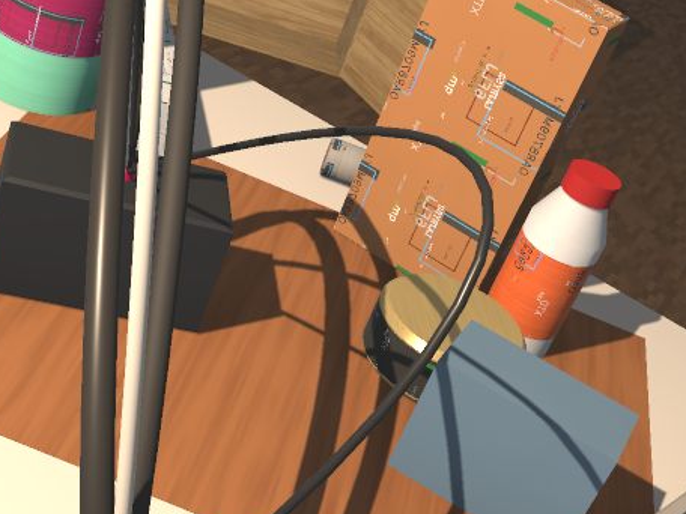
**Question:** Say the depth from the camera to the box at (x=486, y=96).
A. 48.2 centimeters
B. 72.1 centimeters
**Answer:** B

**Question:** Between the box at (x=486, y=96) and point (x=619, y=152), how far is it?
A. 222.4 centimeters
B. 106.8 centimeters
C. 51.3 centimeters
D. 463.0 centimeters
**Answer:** A

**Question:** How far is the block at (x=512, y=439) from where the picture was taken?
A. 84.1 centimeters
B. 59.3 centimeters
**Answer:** B

